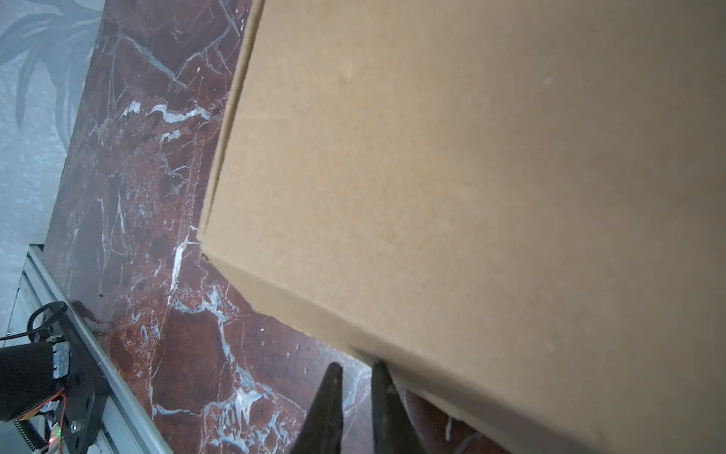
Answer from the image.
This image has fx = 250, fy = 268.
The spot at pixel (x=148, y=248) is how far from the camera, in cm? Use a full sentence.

The spot at pixel (x=148, y=248) lies at roughly 23.5 cm from the camera.

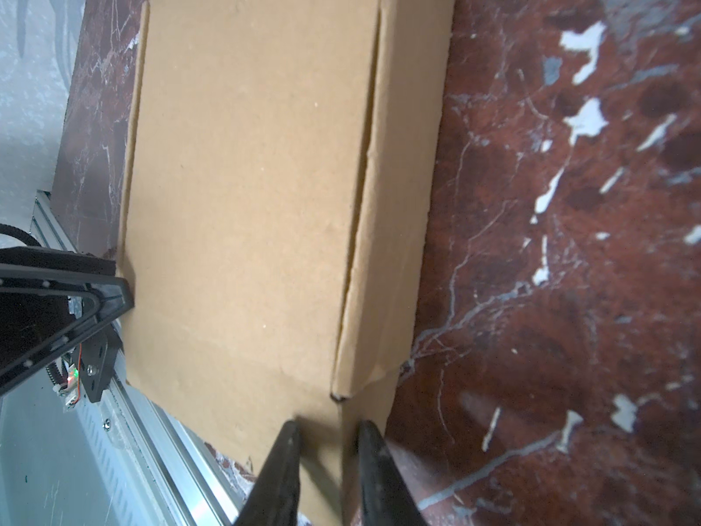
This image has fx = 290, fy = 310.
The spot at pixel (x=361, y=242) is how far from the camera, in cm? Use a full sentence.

The spot at pixel (x=361, y=242) lies at roughly 8.2 cm from the camera.

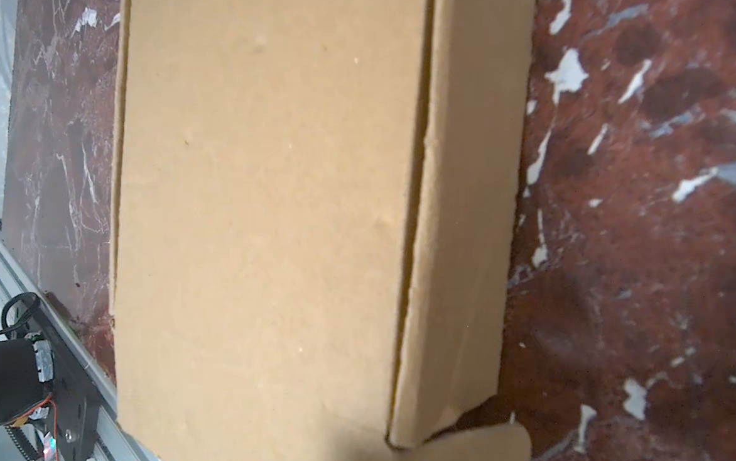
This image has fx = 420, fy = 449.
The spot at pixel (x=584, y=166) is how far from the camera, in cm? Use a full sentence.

The spot at pixel (x=584, y=166) lies at roughly 11.8 cm from the camera.

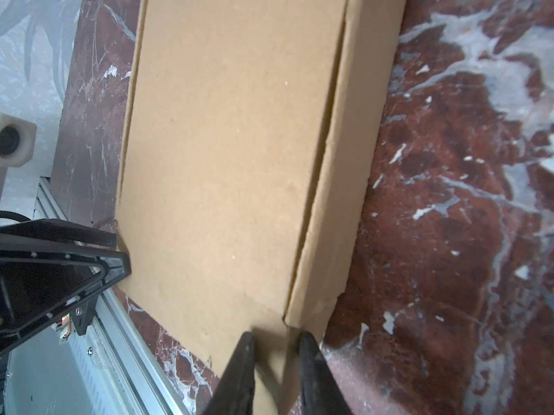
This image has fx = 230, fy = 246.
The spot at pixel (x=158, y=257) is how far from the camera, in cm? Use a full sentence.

The spot at pixel (x=158, y=257) lies at roughly 13.5 cm from the camera.

